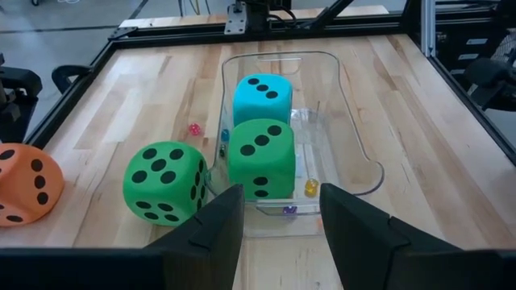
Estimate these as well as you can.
For 'the gripper does not have the orange die seen at <31, 174> on its ___ side' to be inaccurate in the camera view, which word goes in the blank, left or right?
=> Left
Scanning the image like a line of Arabic text, which would you come to first, the teal die seen at <262, 100> or the orange die seen at <31, 174>?
=> The teal die
In a Cartesian frame with y pointing up over the image, would subtracting the y of the teal die seen at <262, 100> from the y of the orange die seen at <31, 174> give a positive or negative number?
=> Negative
